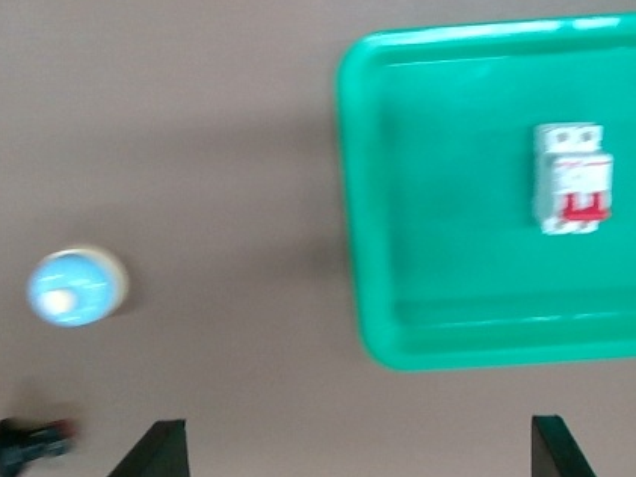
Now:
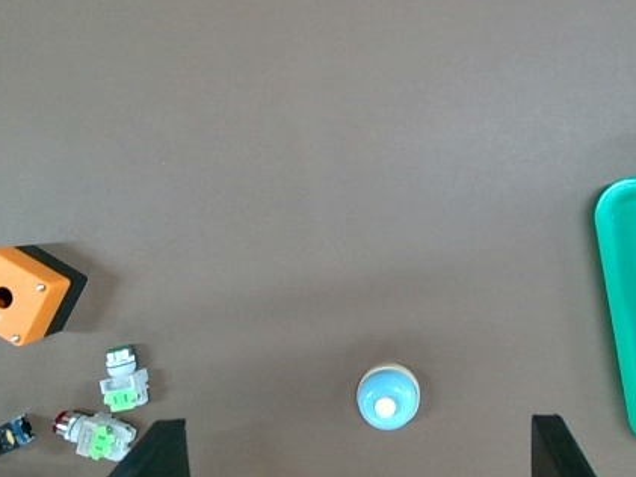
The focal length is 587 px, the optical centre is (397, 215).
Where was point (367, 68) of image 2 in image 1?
out of view
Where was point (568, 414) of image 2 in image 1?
[303, 319]
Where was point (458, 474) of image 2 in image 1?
[173, 376]
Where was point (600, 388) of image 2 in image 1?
[342, 293]
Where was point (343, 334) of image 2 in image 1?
[23, 204]
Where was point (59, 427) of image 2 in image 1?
out of view
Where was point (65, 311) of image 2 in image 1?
out of view
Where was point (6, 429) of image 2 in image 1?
out of view
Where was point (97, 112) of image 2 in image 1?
out of view
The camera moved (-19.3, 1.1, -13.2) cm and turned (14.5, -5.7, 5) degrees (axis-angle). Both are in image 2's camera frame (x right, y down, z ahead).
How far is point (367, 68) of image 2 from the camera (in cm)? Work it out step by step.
Same point in image 1: out of view, so can't triangulate
Depth: about 60.0 cm
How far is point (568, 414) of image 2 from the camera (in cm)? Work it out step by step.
Same point in image 1: (303, 319)
Lens distortion: small
Corrected for the turn = (303, 319) rotated by (-14.5, 5.7, -5) degrees = (374, 487)
Shift in x = 374 - 568 = -194 px
Pixels from centre = 374 - 397 = -23 px
Depth = (focal length * move right - pixels from centre * move ahead) / shift = (587 * (-19.3) - (-23) * (-13.2)) / (-194) = (-11329.1 - 303.6) / (-194) = -11632.7 / (-194) = 60.0 cm
